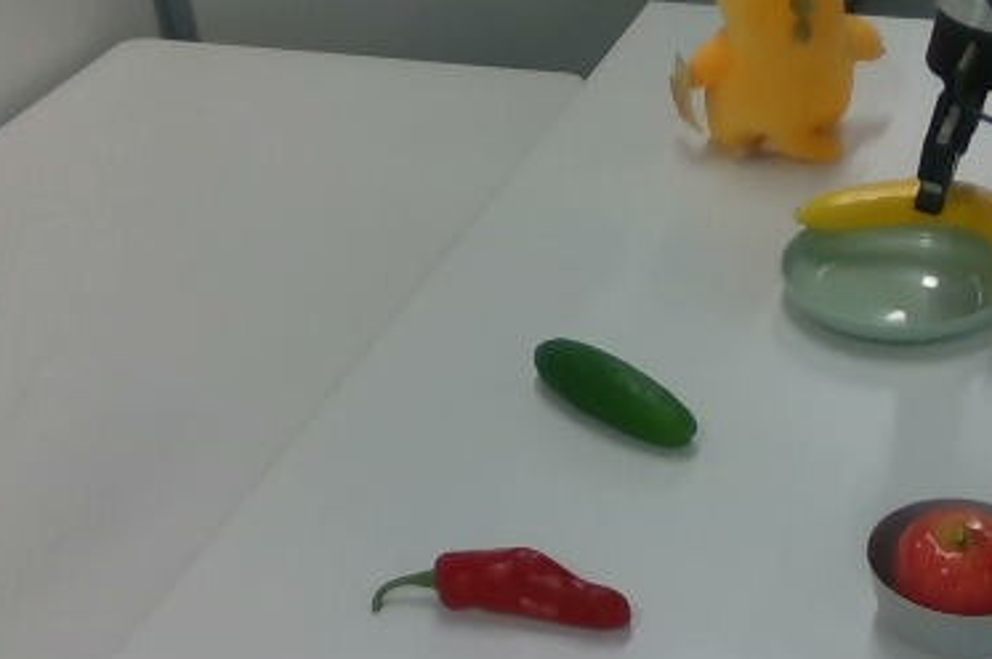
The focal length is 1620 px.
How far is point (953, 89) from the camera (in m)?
1.269
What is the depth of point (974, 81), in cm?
125.9
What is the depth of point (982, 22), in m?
1.219
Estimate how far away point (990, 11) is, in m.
1.211
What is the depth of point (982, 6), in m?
1.211
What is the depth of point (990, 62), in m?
1.247
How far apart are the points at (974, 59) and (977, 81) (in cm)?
1.8
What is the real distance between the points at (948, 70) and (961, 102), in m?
0.028
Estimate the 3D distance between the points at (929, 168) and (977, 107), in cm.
6.0
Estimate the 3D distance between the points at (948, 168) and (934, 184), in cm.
4.9
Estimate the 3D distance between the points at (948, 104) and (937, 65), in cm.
3.2
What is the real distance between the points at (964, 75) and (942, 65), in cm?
1.9
